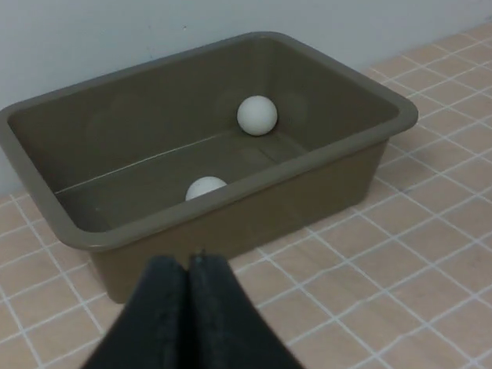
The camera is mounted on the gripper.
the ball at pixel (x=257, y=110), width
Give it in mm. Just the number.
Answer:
39
